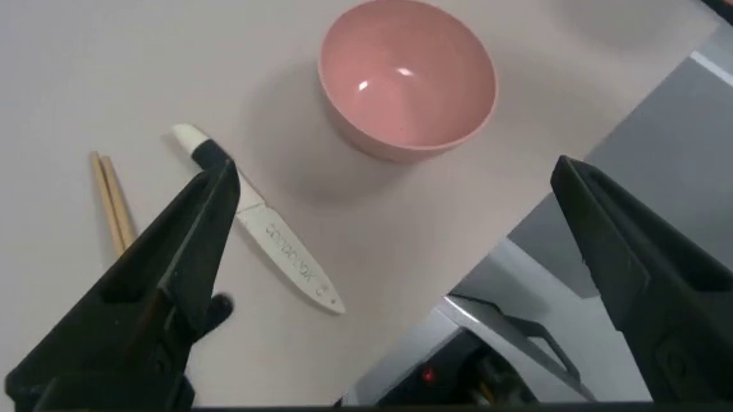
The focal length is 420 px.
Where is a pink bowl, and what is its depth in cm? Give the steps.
Location: (407, 72)
Edge pixels: (331, 101), (485, 50)
Size in pixels = √((485 - 331)² + (101 - 50)²) = 162 px
Physical size ≈ 13.5 cm
Distance from the camera = focal length × physical size / size in pixels = 420 × 13.5 / 162 = 35.0 cm
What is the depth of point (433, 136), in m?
0.370
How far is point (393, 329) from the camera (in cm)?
31.9
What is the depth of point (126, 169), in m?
0.327
